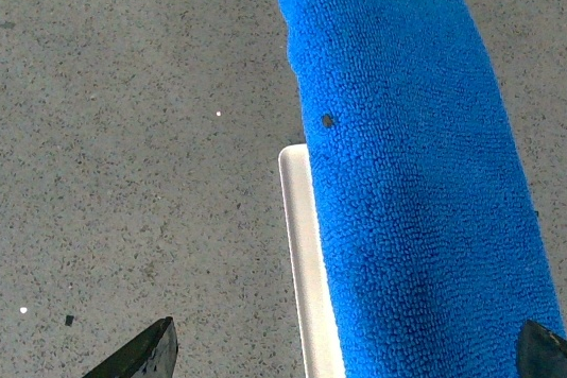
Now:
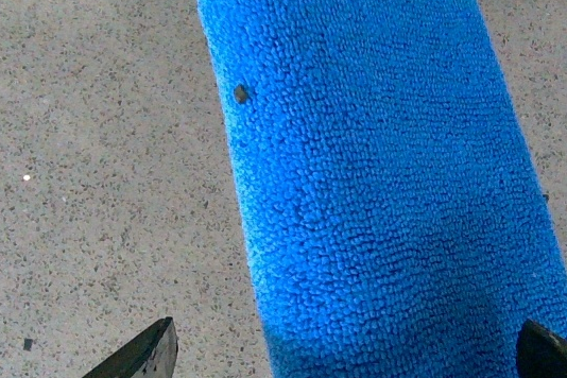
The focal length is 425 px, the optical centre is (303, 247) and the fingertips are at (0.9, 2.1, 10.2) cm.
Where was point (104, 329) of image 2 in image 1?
[140, 310]
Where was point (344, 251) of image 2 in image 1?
[400, 237]
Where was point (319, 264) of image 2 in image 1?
[383, 245]
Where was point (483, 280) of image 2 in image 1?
[491, 268]
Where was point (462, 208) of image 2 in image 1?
[477, 215]
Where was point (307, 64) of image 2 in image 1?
[376, 103]
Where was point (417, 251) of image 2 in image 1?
[448, 242]
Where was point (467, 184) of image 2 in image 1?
[481, 198]
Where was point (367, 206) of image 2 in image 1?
[416, 207]
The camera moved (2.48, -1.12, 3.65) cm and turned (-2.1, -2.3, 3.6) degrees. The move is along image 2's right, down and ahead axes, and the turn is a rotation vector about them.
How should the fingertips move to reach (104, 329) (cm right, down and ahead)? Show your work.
In image 1: (140, 310)
Lens distortion: small
Corrected for the turn = (140, 310) rotated by (2.1, 2.3, -3.6) degrees = (164, 303)
Disparity in x = 164 - 104 = 60 px
Pixels from centre = 164 - 303 = -139 px
Depth = (focal length · move right - pixels from centre · move ahead) / disparity = (425 · 2.48 - (-139) · 3.65) / 60 = (1054 - (-507.35)) / 60 = 1561.35 / 60 = 26.0 cm
Right of the camera ≈ -12.3 cm
Down from the camera ≈ 5.1 cm
Offset = (right, down, depth) - fingertips = (-12.3, 5.1, 26.0) - (0.9, 2.1, 10.2) = (-13.2, 3.0, 15.8) cm
Would closing now pinch that exact spot? no
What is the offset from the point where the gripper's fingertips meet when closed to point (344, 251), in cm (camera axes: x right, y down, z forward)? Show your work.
In image 1: (400, 237)
Lens distortion: small
Corrected for the turn = (400, 237) rotated by (2.1, 2.3, -3.6) degrees = (417, 215)
Disparity in x = 417 - 344 = 73 px
Pixels from centre = 417 - 303 = 114 px
Depth = (focal length · move right - pixels from centre · move ahead) / disparity = (425 · 2.48 - 114 · 3.65) / 73 = (1054 - 416.1) / 73 = 637.9 / 73 = 8.7 cm
Right of the camera = (x - centre x) · depth / focal length = (344 - 303) · 8.7 / 425 = 0.8 cm
Down from the camera = (y - centre y) · depth / focal length = (251 - 247) · 8.7 / 425 = 0.1 cm
Offset = (right, down, depth) - fingertips = (0.8, 0.1, 8.7) - (0.9, 2.1, 10.2) = (-0.1, -2.0, -1.5) cm
Would closing now pinch that exact spot? no
